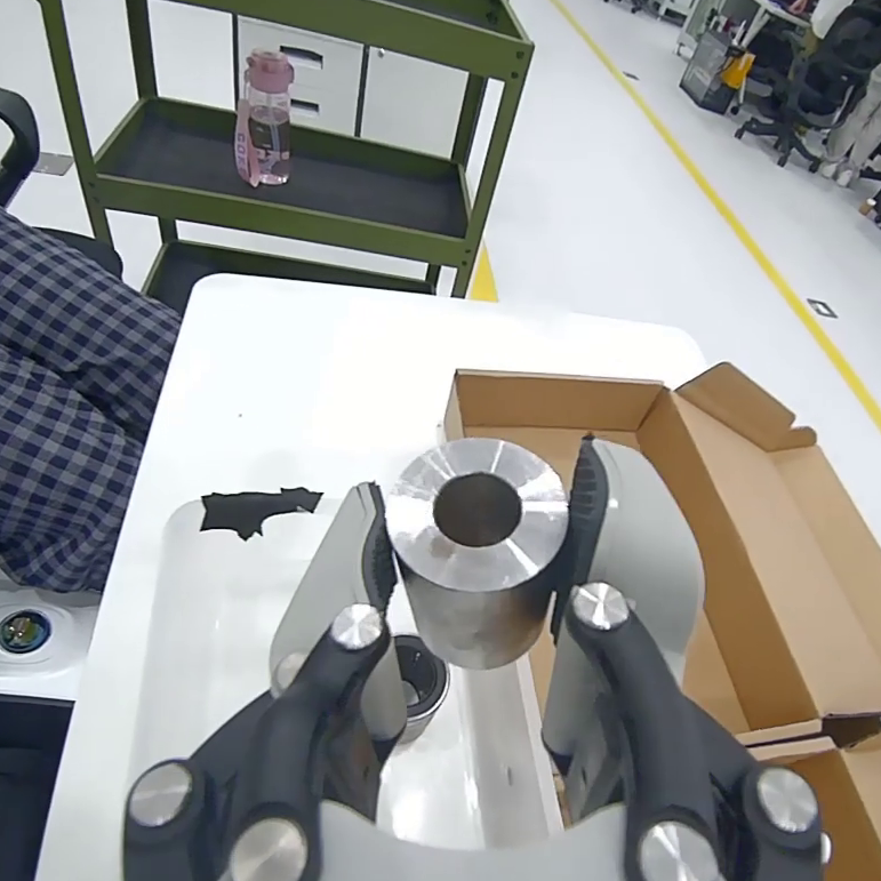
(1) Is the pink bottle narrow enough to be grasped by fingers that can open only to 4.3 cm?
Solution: No.
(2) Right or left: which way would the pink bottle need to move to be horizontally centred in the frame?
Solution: Right.
